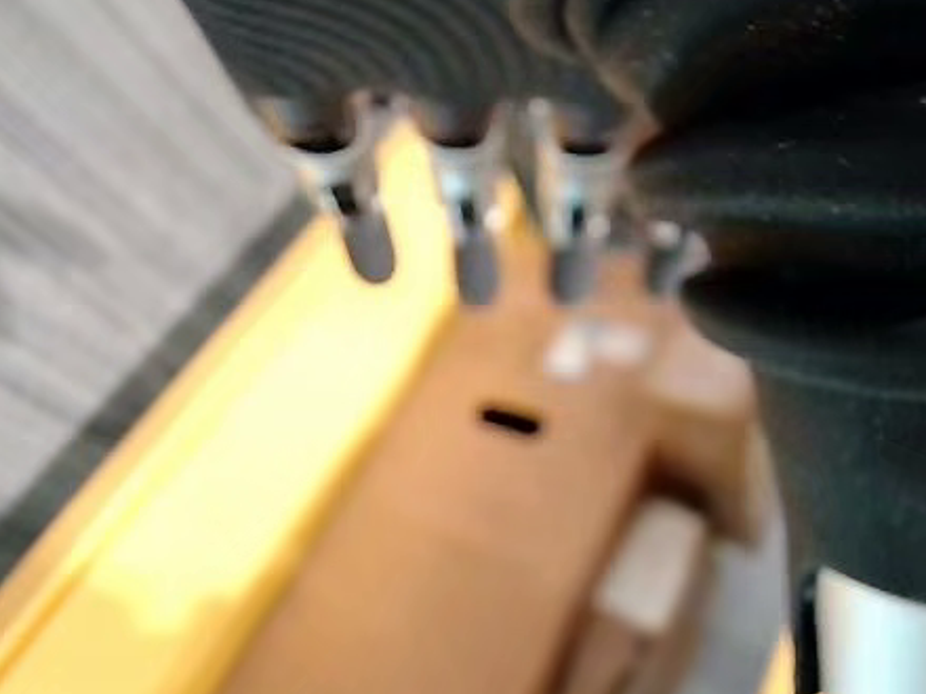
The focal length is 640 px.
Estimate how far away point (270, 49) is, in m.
0.09
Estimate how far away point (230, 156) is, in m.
0.69
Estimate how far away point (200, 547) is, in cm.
54.5
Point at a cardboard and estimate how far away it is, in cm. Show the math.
Position in the image: (632, 652)
Endpoints: (590, 608), (692, 647)
Span in pixels = sqrt((692 - 590)**2 + (647 - 608)**2) = 109 px
Physical span ~ 8.9 cm
Distance = focal length * physical span / span in pixels = 640 * 8.9 / 109 = 52.3 cm
